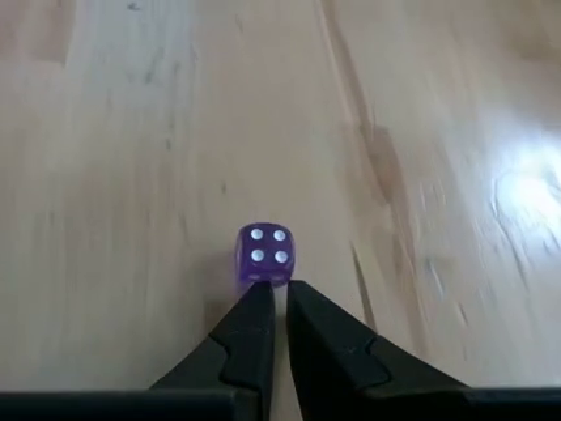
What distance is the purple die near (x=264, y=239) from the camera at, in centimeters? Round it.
11
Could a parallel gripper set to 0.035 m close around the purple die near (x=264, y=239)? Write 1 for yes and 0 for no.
1
